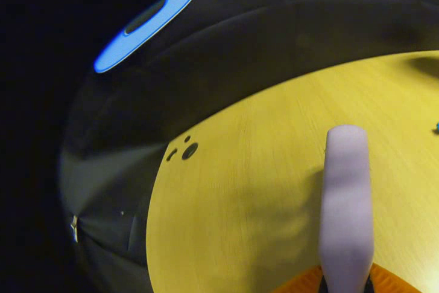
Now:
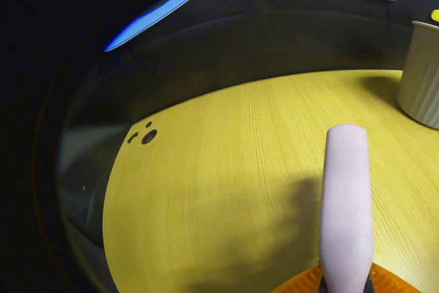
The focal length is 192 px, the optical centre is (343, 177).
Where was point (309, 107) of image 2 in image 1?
[366, 96]
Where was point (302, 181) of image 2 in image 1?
hidden
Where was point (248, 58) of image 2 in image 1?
[284, 55]
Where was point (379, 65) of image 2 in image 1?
[426, 46]
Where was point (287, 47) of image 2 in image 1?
[323, 38]
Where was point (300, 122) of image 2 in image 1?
[360, 114]
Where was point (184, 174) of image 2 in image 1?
[238, 183]
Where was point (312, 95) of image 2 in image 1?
[365, 84]
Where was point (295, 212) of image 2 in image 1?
hidden
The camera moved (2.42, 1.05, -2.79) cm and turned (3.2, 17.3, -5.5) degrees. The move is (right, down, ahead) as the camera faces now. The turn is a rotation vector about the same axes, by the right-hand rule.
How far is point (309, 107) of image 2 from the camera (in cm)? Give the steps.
Same point in image 1: (366, 96)
Lens distortion: too large to triangulate
Depth ≈ 34.1 cm
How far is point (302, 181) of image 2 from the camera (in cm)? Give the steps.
Same point in image 1: hidden, so can't triangulate
Depth ≈ 24.5 cm
